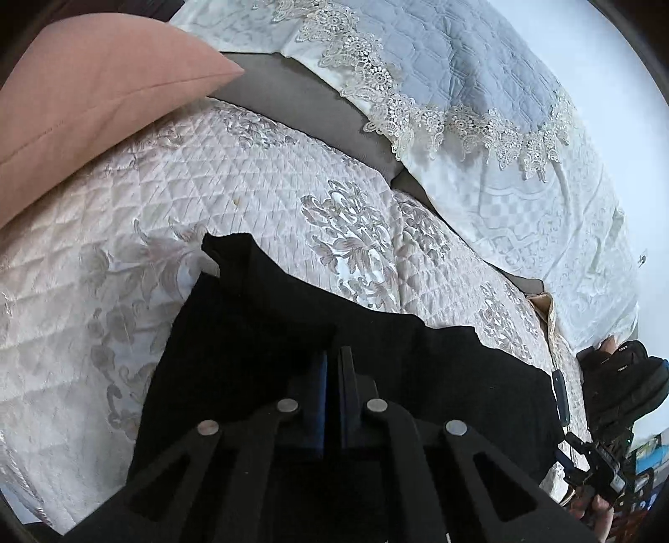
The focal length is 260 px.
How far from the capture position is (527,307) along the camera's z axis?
0.542 m

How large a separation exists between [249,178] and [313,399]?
0.805ft

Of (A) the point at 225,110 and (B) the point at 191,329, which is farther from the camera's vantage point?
(A) the point at 225,110

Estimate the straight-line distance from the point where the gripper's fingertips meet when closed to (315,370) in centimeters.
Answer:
3.6

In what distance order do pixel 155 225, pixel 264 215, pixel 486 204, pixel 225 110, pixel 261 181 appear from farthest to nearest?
pixel 486 204 > pixel 225 110 > pixel 261 181 > pixel 264 215 > pixel 155 225

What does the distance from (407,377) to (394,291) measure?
0.122 metres

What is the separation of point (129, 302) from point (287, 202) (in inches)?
7.41

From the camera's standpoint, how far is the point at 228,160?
9.90 inches

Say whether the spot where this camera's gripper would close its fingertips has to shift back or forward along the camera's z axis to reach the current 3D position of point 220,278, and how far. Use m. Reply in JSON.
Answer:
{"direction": "forward", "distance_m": 0.020}

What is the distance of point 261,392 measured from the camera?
0.416 ft

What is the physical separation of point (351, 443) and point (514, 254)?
24.83 inches

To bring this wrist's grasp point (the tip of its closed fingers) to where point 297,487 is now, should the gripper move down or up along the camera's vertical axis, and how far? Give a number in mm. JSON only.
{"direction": "down", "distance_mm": 73}

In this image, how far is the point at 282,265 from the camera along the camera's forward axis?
0.208 metres

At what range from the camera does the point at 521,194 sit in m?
0.423

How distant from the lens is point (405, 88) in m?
0.330

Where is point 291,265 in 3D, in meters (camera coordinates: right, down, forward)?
(-0.032, -0.018, 0.213)

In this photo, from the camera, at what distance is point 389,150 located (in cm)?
41.3

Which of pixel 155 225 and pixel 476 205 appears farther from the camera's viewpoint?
pixel 476 205

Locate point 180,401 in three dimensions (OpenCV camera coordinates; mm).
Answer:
(-74, 56, 102)

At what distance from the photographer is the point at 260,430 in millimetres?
61

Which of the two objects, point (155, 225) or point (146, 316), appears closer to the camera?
point (146, 316)

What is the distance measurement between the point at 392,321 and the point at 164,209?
22.2cm

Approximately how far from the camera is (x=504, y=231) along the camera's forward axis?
471 millimetres

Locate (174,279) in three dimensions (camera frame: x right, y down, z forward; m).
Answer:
(-0.102, -0.005, 0.147)

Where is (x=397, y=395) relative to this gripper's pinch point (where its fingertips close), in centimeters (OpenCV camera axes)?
(5.2, 4.9, 5.1)

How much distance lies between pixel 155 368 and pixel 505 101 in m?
0.632

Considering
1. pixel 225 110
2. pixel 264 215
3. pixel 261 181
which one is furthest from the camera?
pixel 225 110
